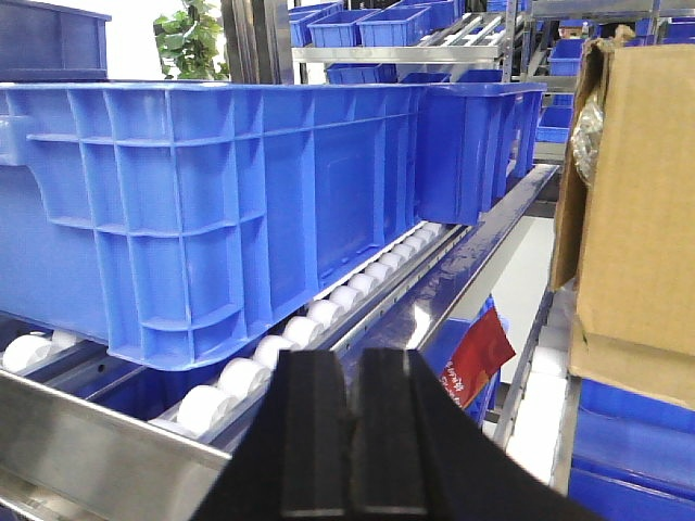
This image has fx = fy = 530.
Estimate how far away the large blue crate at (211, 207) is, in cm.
30.5
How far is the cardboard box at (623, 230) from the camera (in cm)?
30.2
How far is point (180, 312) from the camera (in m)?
0.31
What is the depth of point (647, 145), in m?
0.28
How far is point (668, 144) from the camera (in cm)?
27.6
